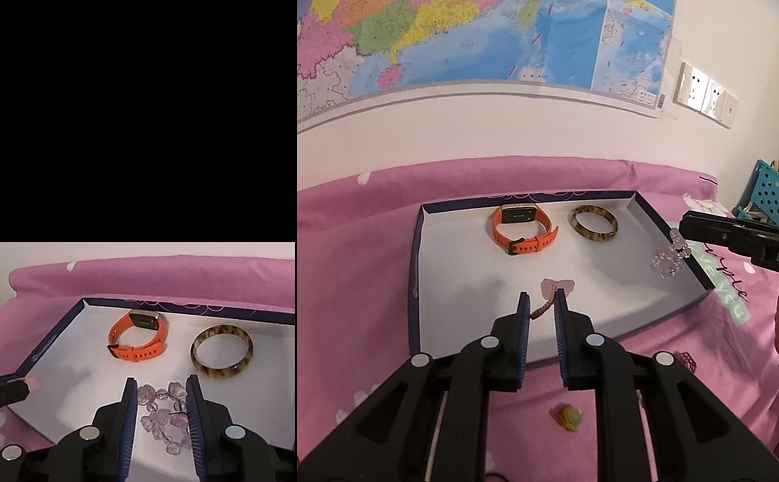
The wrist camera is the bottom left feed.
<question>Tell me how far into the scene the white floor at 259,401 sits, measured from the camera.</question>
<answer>19.8 cm</answer>
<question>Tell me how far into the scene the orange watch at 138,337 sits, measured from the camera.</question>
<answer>29.7 cm</answer>
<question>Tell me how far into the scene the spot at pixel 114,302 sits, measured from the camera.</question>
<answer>32.1 cm</answer>
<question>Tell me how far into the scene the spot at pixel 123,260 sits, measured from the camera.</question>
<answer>36.7 cm</answer>
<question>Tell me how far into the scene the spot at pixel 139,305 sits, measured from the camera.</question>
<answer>29.9 cm</answer>
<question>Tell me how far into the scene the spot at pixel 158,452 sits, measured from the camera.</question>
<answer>20.1 cm</answer>
